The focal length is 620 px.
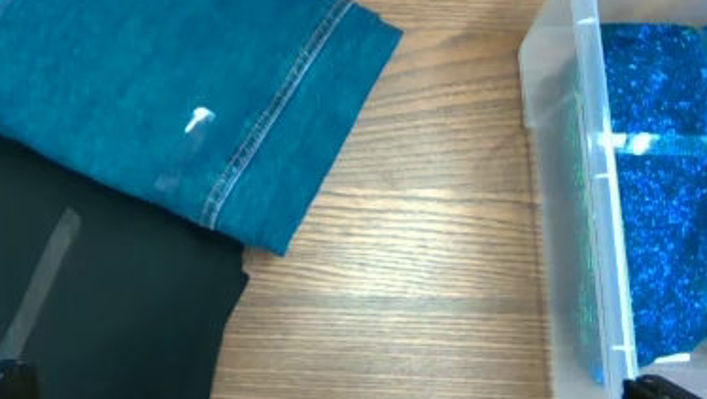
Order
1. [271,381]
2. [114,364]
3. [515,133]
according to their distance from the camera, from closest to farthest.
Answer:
[114,364] → [271,381] → [515,133]

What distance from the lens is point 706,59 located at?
396mm

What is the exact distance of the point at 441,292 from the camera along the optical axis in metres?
0.418

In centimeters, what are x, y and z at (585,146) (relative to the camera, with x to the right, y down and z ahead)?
(11.4, -2.6, 30.4)

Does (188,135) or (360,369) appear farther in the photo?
(360,369)

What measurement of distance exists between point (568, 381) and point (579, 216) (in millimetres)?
124

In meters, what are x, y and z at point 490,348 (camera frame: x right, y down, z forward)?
(0.091, 0.099, 0.414)

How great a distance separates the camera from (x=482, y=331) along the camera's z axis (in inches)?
16.36

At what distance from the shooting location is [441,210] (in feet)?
1.401

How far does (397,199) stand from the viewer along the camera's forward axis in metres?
0.426

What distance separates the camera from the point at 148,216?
0.373m

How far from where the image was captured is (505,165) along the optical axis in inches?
17.17

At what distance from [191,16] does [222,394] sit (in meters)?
0.243

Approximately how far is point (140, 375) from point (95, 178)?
0.400ft

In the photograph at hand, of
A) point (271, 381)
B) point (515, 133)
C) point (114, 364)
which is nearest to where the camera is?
point (114, 364)

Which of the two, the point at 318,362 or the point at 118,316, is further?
the point at 318,362

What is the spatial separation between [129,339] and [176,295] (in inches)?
1.45

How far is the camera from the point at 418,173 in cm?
43.0

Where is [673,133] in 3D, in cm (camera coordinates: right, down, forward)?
(19.7, -4.1, 38.2)

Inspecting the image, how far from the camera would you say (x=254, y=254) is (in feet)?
1.354

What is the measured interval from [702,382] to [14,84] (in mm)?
484

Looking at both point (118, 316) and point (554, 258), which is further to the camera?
point (554, 258)

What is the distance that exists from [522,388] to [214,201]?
23.5 centimetres
